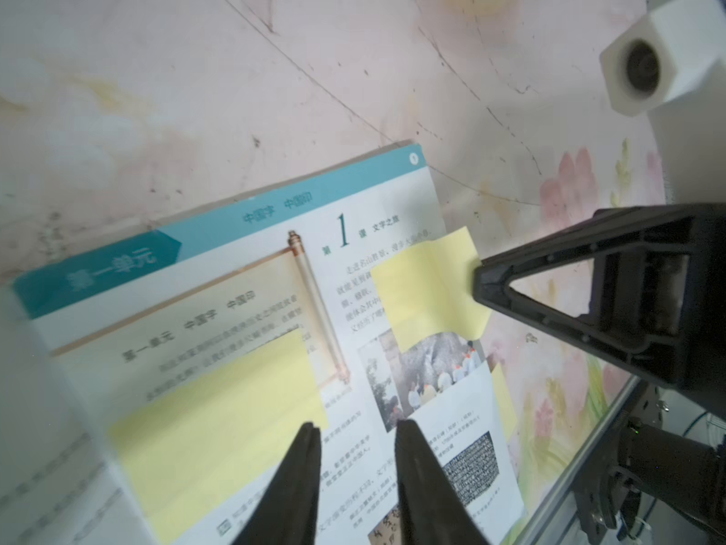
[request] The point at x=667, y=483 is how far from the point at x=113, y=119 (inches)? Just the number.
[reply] 18.8
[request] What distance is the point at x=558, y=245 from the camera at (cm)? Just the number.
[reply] 13.0
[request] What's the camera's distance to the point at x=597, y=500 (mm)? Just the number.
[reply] 277
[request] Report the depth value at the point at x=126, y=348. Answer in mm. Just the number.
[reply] 110
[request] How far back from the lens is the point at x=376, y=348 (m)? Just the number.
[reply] 0.163
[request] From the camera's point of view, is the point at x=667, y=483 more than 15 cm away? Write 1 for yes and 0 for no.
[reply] 1
